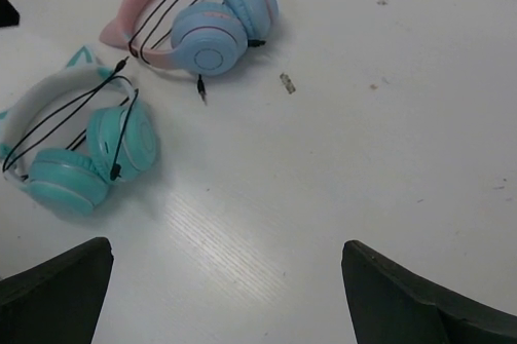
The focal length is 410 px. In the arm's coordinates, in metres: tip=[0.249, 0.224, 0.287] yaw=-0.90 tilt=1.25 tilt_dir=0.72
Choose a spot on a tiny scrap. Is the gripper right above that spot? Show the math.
Tiny scrap: pixel (287, 83)
Where the gripper would land: (276, 316)
Gap right in the image ≈ 0.022 m
Gap up in the image ≈ 0.271 m
Image right, in the arm's axes = (cos(yaw), sin(yaw)) = (cos(-0.90), sin(-0.90)) = (0.622, -0.783)
Image up, in the arm's axes = (-sin(yaw), cos(yaw)) = (0.783, 0.622)
Move = gap right * image right + gap up * image up = 0.022 * (0.622, -0.783) + 0.271 * (0.783, 0.622) = (0.226, 0.151) m
Goal = tip + move = (0.249, 0.224) + (0.226, 0.151) = (0.475, 0.375) m
Distance to move = sqrt(0.226^2 + 0.151^2) = 0.272 m
Lined up (within 0.02 m)? 0.272 >= 0.02, so no
